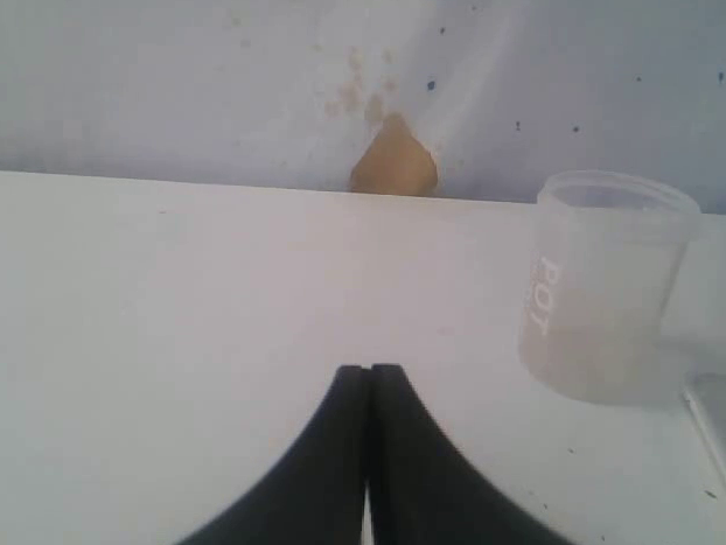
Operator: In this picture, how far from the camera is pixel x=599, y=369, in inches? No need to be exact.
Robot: About 15in from the camera.
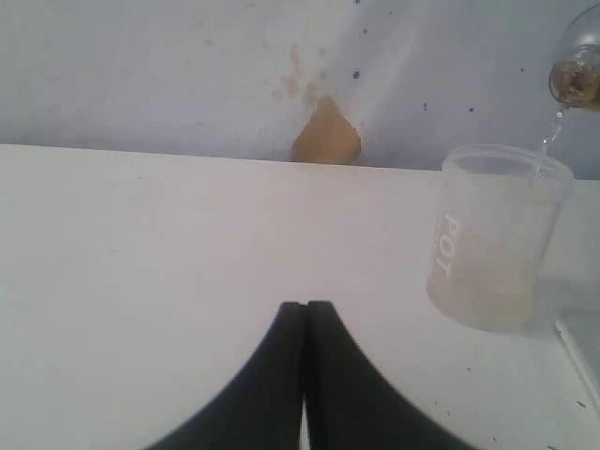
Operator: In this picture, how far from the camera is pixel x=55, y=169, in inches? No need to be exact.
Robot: About 24in from the camera.
